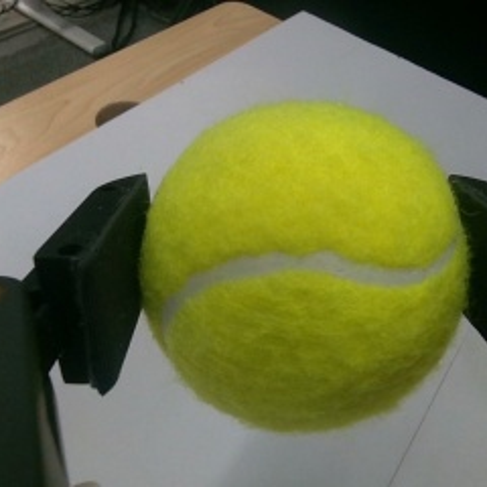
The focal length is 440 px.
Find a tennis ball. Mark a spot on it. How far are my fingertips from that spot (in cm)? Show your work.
Where the fingertips would meet: at (286, 224), depth: about 10.8 cm
Tennis ball: at (305, 268), depth: about 7.3 cm
Ahead = object depth - fingertip depth = 7.3 - 10.8 = -3.5 cm
Right of the fingertips: about 0.2 cm
Down from the fingertips: about 0.9 cm
Straight-line distance = sqrt(ahead^2 + right^2 + down^2) = sqrt((-3.5)^2 + 0.2^2 + 0.9^2) = 3.6 cm
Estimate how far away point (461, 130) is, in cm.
39.6
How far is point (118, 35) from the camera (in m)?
1.661
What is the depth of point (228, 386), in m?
0.082
